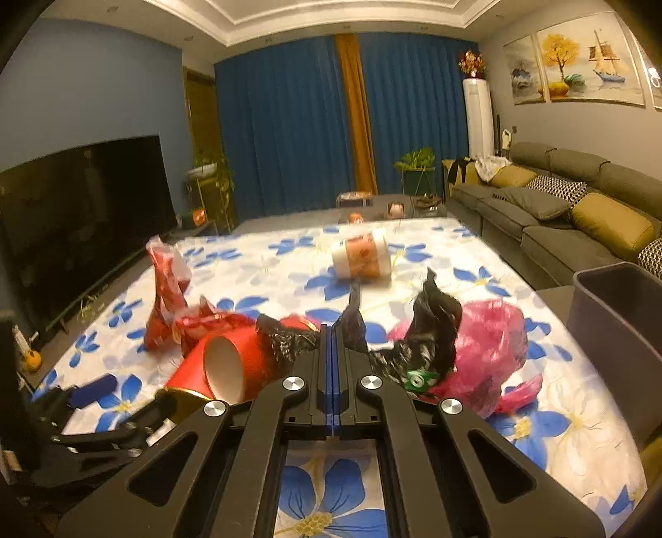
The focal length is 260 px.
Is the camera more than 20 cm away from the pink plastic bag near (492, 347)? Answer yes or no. No.
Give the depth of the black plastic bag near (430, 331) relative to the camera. Close to 12.8 cm.
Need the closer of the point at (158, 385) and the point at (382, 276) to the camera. The point at (158, 385) is closest.
